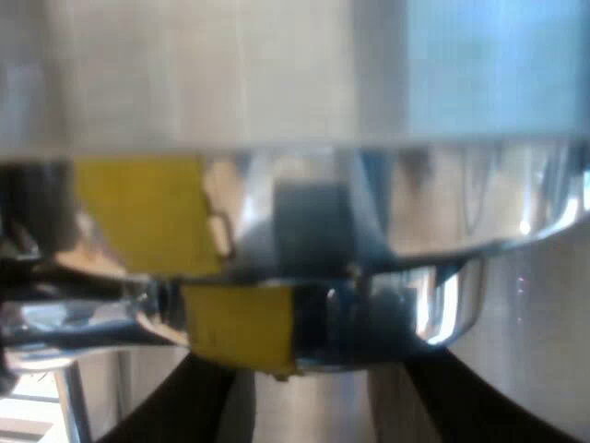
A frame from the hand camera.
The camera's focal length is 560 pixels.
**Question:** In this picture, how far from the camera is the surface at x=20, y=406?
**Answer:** 13.2 inches or so.

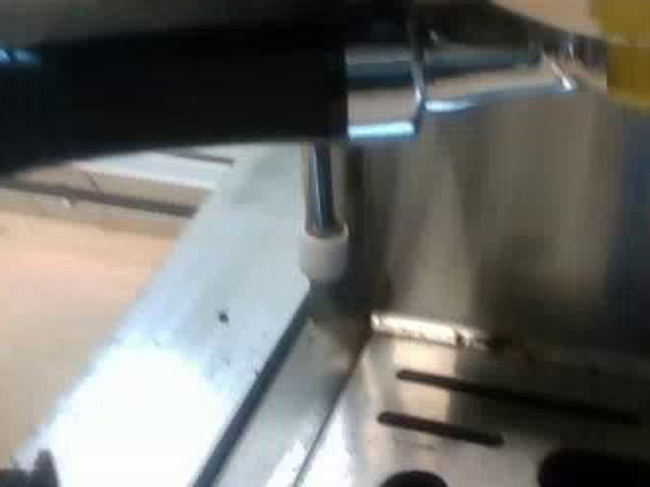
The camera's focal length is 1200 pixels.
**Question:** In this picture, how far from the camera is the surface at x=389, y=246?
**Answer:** 12.7 inches or so.

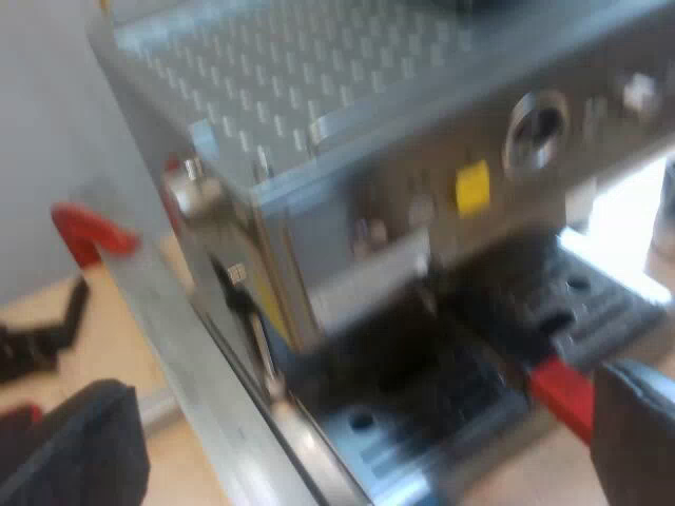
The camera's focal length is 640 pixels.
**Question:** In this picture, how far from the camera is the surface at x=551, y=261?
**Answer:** 22.2 inches or so.

